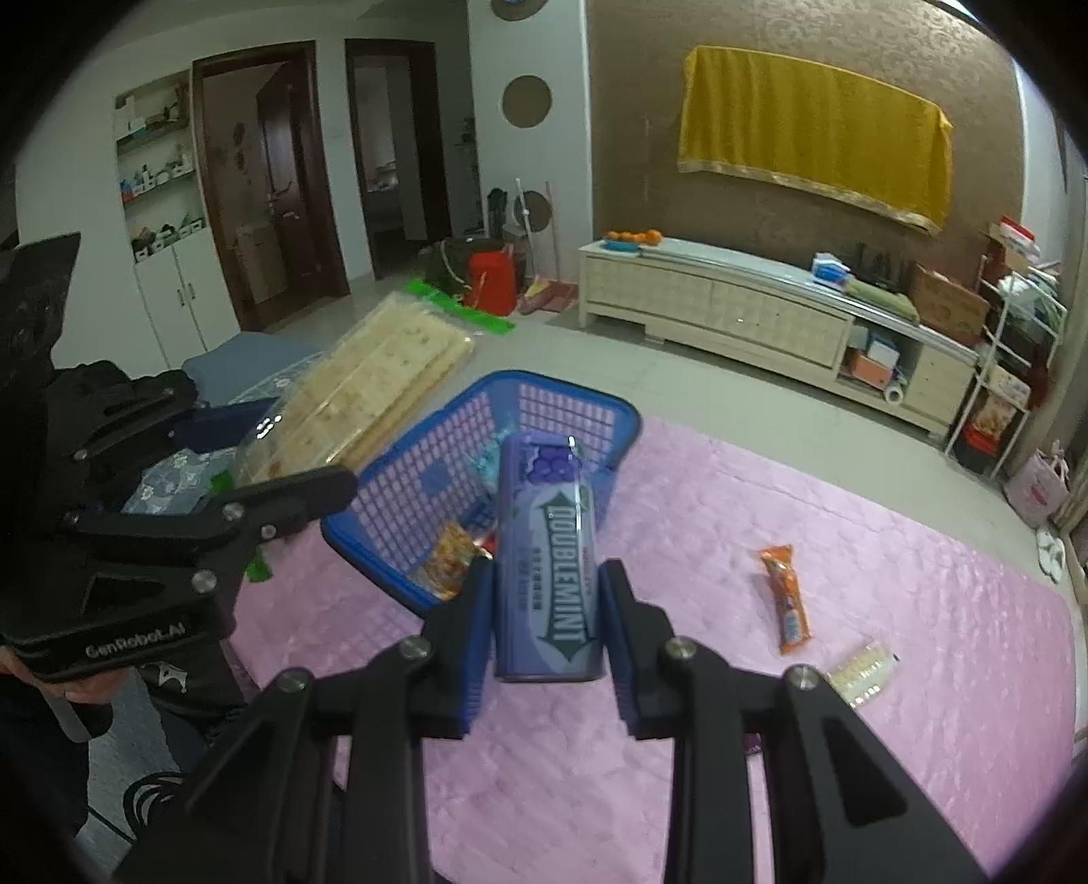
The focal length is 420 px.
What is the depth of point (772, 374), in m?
1.516
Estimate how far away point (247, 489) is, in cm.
10.4
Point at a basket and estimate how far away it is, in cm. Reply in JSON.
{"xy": [570, 413], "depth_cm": 42.8}
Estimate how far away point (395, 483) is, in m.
0.368
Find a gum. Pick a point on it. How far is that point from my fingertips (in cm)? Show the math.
Where the fingertips would meet: at (550, 576), depth ≈ 12.9 cm
Gum: at (547, 564), depth ≈ 11.2 cm
Ahead = object depth − fingertip depth = 11.2 − 12.9 = -1.7 cm
Right of the fingertips ≈ -0.1 cm
Down from the fingertips ≈ -0.8 cm
Total distance = √(ahead² + right² + down²) = √((-1.7)² + (-0.1)² + (-0.8)²) = 1.9 cm
